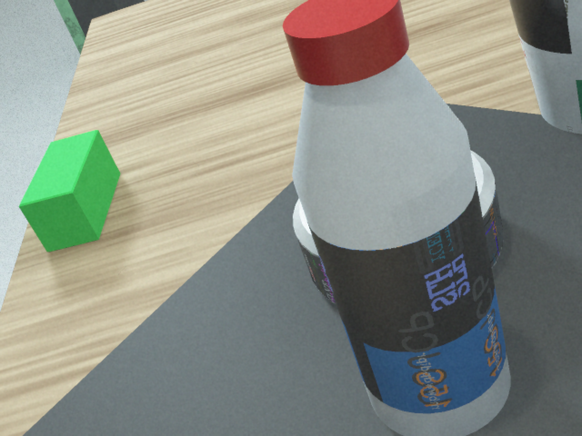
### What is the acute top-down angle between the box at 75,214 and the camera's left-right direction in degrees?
Approximately 90°

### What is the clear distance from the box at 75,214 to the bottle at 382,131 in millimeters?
Approximately 193 millimetres

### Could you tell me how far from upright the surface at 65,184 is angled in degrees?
Approximately 90°

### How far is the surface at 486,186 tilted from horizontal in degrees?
Approximately 44°

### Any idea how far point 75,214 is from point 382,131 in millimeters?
Approximately 256 millimetres

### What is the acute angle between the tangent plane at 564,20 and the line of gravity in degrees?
Approximately 7°

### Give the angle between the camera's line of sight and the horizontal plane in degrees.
Approximately 35°

